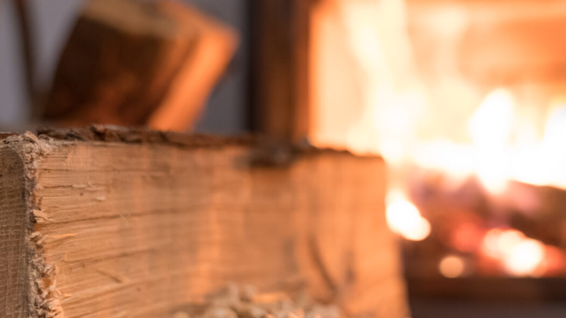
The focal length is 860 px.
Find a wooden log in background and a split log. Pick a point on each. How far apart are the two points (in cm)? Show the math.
Wooden log in background: pixel (137, 61), depth: about 59.5 cm
Split log: pixel (73, 298), depth: about 34.0 cm
Offset across the image: about 14.9 cm
Depth offset = 59.5 - 34.0 = 25.5 cm
Straight-line distance = sqrt(offset across the image^2 + depth offset^2) = sqrt(14.9^2 + 25.5^2) = 29.5 cm
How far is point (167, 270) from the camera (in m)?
0.388
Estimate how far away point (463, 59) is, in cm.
72.6
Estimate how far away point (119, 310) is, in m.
0.362
